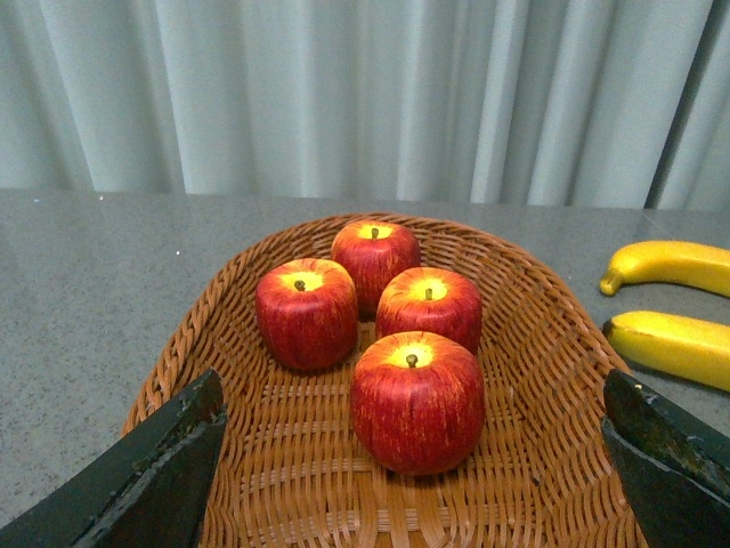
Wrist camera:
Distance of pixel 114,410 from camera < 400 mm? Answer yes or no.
yes

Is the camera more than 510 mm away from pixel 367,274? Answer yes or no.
no

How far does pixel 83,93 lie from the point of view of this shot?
about 579 mm

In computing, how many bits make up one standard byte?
Eight bits

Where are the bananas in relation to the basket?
The bananas are on the table to the right of the basket.

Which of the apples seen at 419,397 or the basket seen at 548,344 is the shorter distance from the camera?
the apples

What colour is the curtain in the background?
Pale grey

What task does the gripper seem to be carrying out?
It seems to be picking up or placing fruit at a wicker container.

